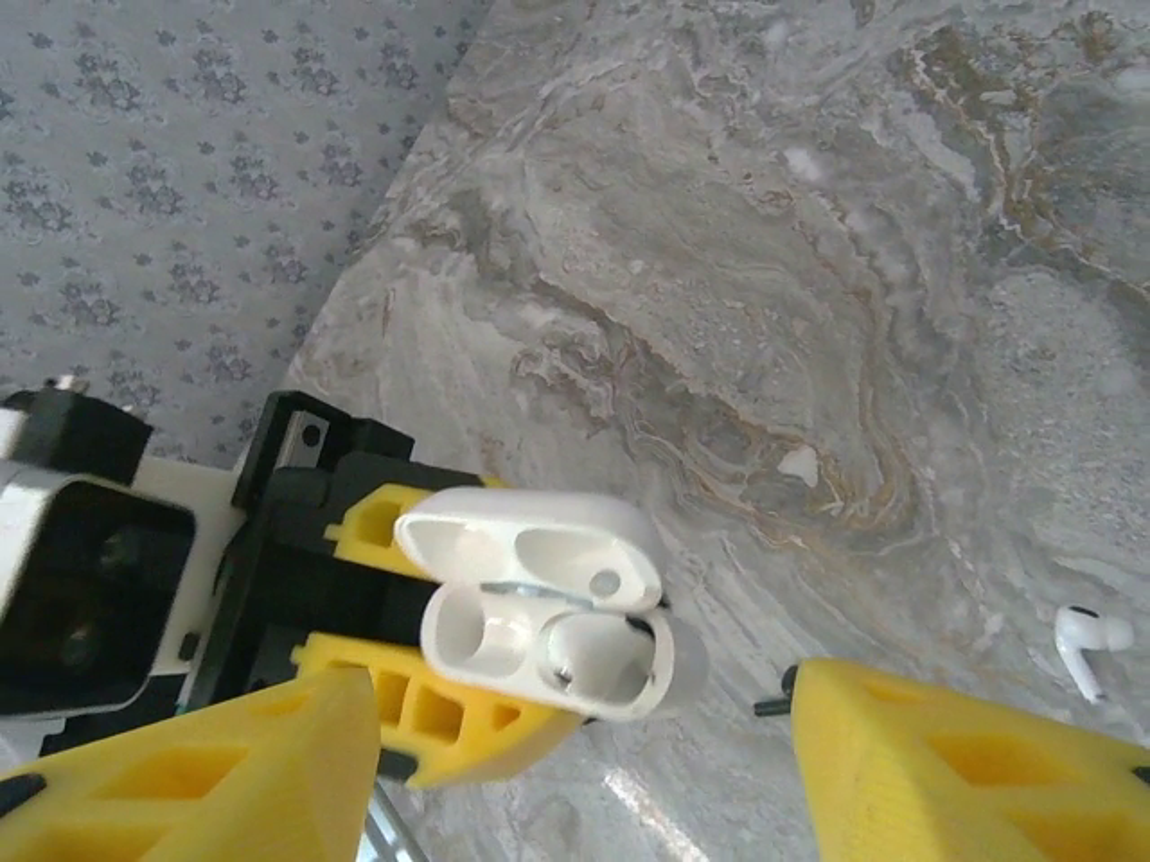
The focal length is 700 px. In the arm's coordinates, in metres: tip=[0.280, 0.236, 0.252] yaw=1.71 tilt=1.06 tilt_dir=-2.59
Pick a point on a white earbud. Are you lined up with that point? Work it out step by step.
White earbud: at (1080, 629)
Going straight down, the gripper lands at: (953, 757)
Error right in the picture ≈ 0.053 m
Error up in the picture ≈ 0.039 m
Picture right, in the arm's axes = (cos(yaw), sin(yaw)) = (cos(1.71), sin(1.71)) = (-0.139, 0.990)
Picture up, in the arm's axes = (-sin(yaw), cos(yaw)) = (-0.990, -0.139)
Move = error right * picture right + error up * picture up = 0.053 * (-0.139, 0.990) + 0.039 * (-0.990, -0.139) = (-0.046, 0.047) m
Goal = tip + move = (0.280, 0.236) + (-0.046, 0.047) = (0.234, 0.283) m
Distance to move = sqrt((-0.046)^2 + 0.047^2) = 0.066 m
Lined up (within 0.02 m)? 0.066 >= 0.02, so no
